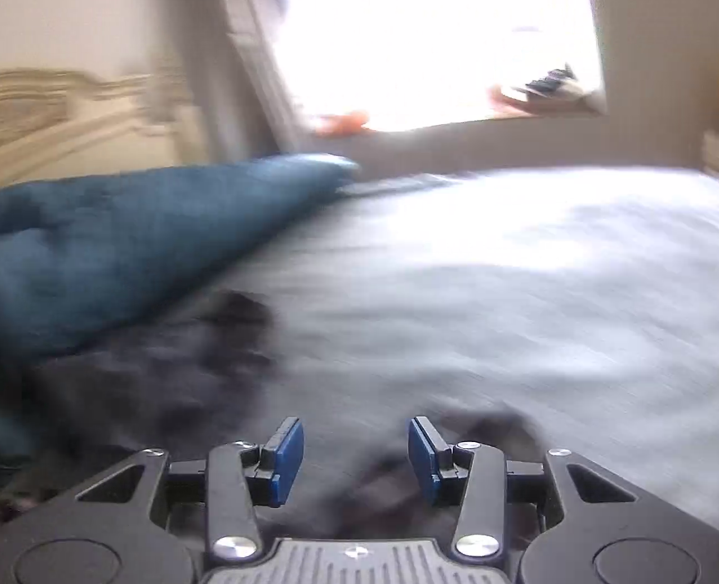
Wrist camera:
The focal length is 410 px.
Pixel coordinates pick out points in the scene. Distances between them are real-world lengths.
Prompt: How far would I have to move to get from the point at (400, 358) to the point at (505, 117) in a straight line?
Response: about 1.60 m

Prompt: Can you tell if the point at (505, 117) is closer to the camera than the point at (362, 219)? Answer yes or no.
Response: no

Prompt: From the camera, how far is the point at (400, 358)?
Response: about 0.48 m

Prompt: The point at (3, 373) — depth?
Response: about 0.52 m

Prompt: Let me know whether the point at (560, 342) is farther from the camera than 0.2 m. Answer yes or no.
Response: yes

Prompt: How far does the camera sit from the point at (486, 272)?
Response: about 0.61 m

